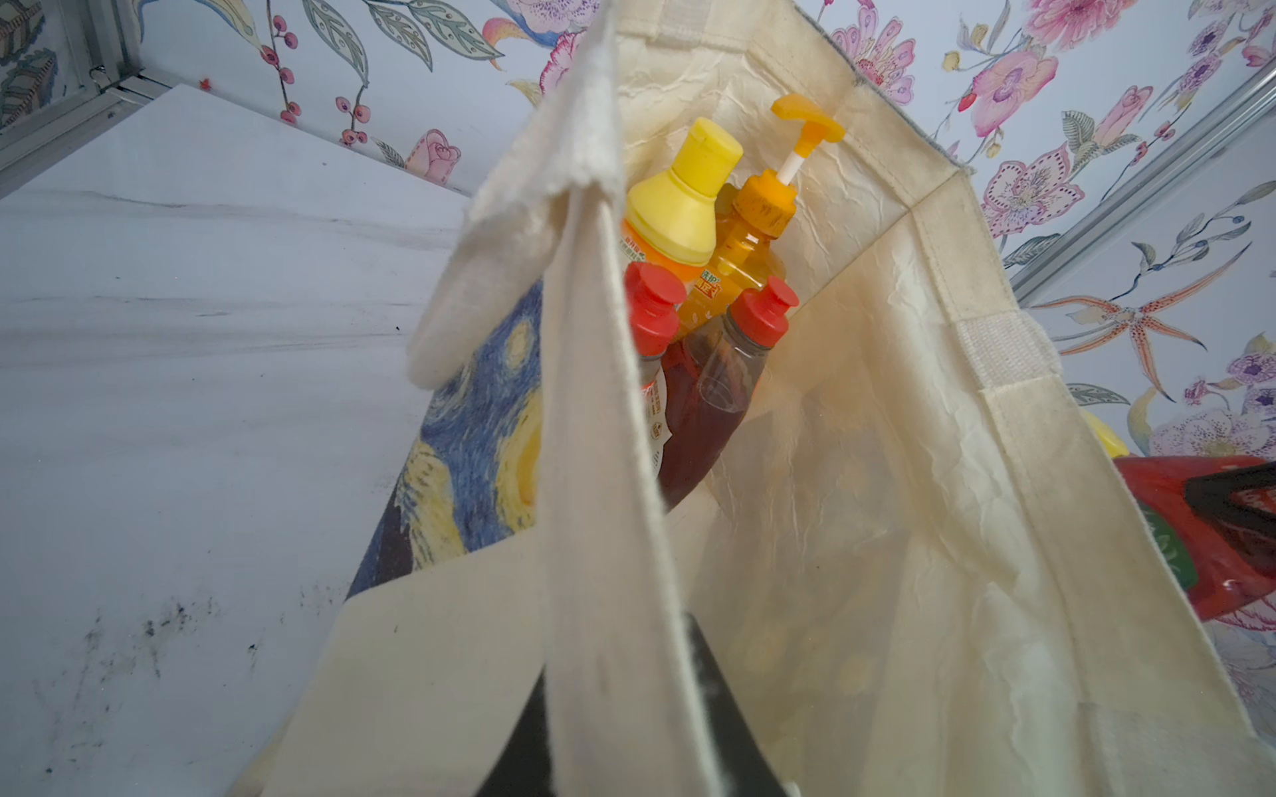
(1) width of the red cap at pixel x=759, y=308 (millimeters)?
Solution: Approx. 30 millimeters
